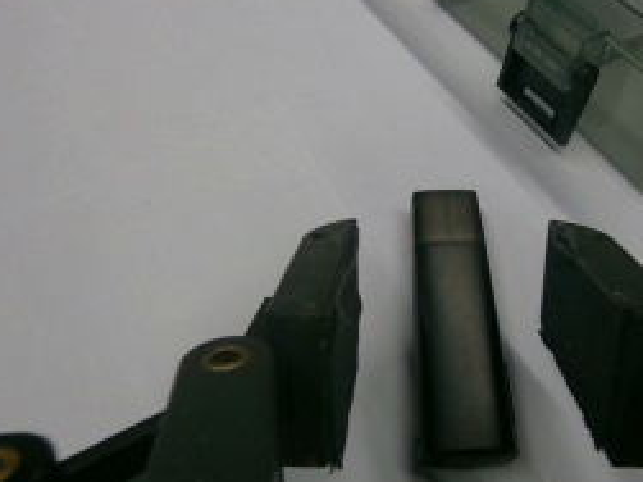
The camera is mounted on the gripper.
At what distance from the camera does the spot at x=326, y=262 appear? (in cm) 8.2 centimetres.
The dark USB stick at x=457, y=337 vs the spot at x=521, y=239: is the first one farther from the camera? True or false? False.
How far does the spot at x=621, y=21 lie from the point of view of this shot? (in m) 0.110 metres.
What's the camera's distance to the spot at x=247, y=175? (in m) 0.148 metres.
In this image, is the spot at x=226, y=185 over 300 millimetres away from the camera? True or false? False.
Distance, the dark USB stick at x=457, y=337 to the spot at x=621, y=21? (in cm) 7.6 centimetres.
